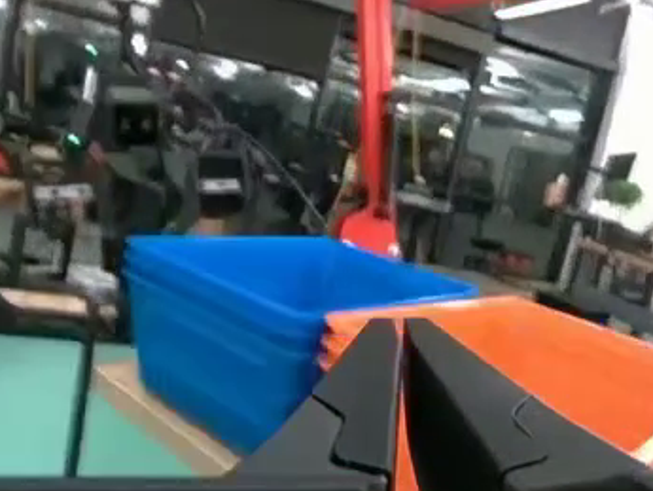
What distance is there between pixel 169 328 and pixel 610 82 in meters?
4.826

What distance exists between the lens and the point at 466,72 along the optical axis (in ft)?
14.652

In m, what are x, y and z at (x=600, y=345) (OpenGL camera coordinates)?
(0.147, -0.054, -0.324)

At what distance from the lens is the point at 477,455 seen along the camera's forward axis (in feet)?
0.222

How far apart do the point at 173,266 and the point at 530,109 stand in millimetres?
4589

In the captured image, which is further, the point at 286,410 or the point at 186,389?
the point at 186,389

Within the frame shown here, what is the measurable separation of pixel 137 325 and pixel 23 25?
3.718m

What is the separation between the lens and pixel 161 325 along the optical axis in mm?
298

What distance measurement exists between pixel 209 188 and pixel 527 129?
14.210ft

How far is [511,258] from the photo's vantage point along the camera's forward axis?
4.680m

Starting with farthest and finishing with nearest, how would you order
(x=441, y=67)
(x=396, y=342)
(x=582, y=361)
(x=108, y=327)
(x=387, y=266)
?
(x=441, y=67)
(x=108, y=327)
(x=387, y=266)
(x=582, y=361)
(x=396, y=342)

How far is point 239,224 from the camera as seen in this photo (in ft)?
1.882

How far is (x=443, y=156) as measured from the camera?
179.87 inches

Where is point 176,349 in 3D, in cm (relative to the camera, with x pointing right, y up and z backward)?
(-6.8, -4.8, -28.7)

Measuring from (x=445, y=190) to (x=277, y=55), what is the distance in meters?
1.566

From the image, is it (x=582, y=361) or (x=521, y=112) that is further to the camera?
(x=521, y=112)

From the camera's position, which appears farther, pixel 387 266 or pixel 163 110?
pixel 163 110

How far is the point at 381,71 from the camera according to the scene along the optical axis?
0.405m

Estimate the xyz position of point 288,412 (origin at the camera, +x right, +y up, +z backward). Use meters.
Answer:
(-0.015, -0.065, -0.243)

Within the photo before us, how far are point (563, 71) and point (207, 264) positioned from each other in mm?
4652

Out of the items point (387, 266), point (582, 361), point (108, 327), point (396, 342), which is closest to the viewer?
point (396, 342)

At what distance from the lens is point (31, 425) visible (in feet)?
1.690

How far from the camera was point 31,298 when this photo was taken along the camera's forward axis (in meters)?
0.760
